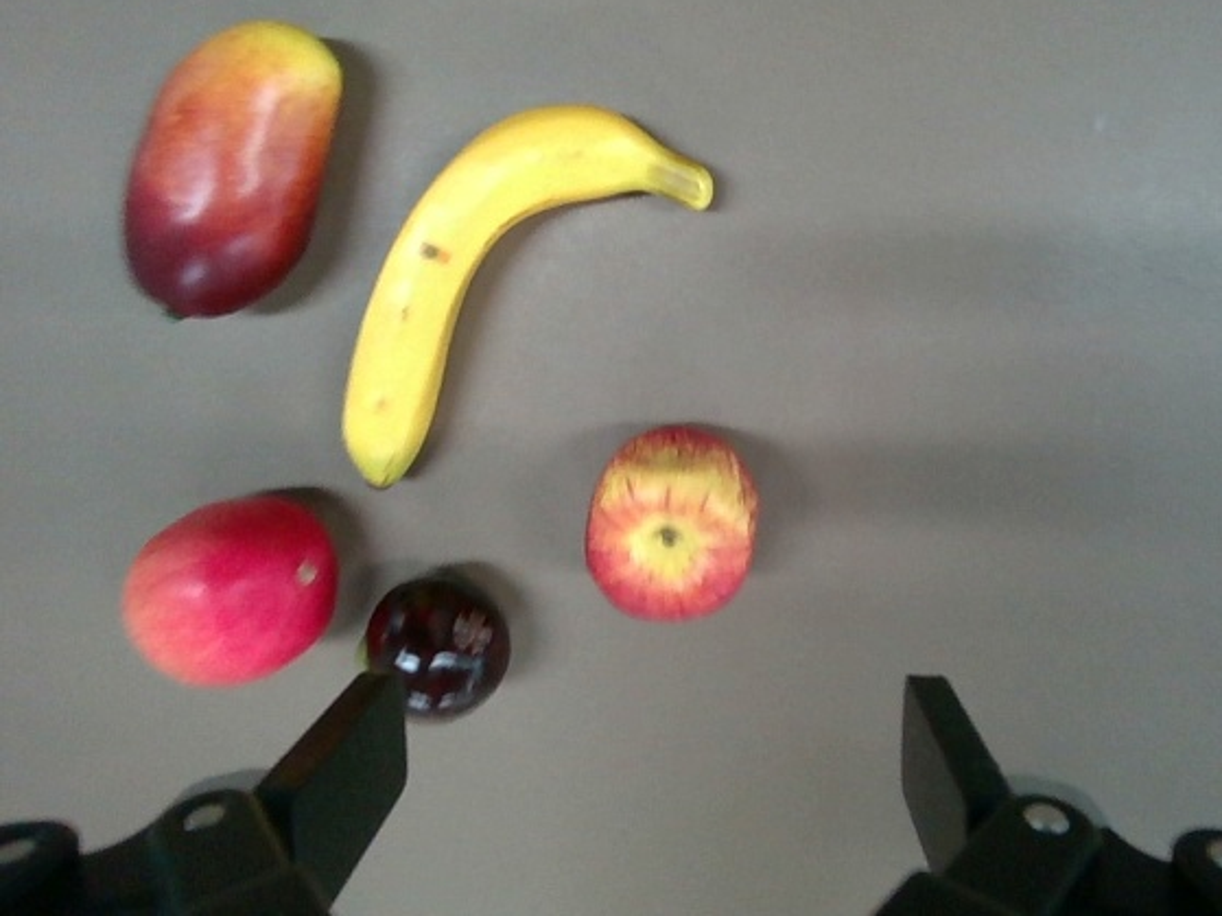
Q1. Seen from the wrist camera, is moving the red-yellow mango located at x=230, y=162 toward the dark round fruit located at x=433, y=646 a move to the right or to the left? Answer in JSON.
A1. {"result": "right"}

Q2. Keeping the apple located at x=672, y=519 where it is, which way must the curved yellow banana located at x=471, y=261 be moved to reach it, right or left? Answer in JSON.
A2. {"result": "right"}

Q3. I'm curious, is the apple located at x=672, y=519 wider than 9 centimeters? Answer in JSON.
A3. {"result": false}

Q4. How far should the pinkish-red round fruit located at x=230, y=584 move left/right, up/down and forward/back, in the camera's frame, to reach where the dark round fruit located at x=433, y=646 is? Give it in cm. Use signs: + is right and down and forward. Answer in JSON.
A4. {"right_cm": 7.4, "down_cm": 2.8, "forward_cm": 1.6}

